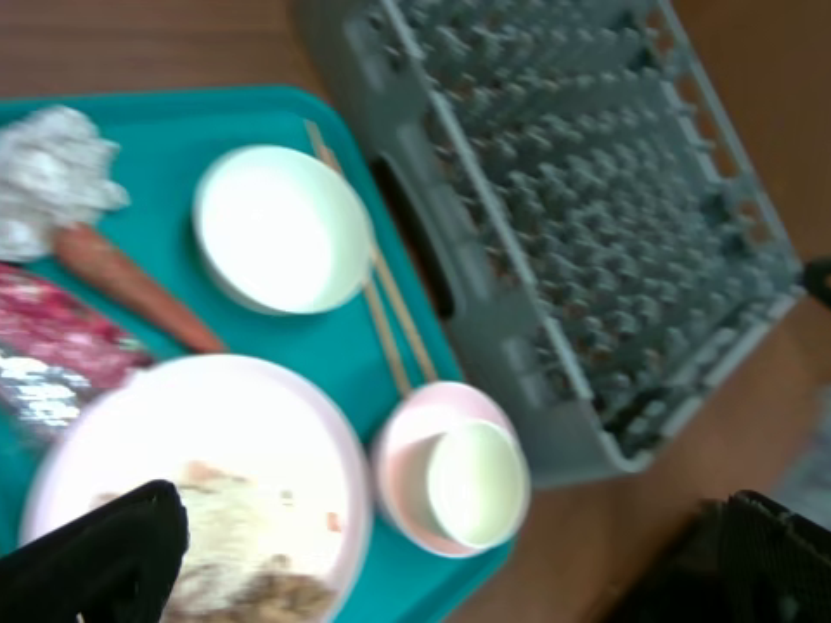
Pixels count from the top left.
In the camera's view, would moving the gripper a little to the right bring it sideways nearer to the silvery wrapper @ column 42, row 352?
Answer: no
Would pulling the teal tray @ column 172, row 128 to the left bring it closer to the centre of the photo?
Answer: no
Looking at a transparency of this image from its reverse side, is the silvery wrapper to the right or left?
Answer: right
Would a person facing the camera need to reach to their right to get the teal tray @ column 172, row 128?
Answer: yes
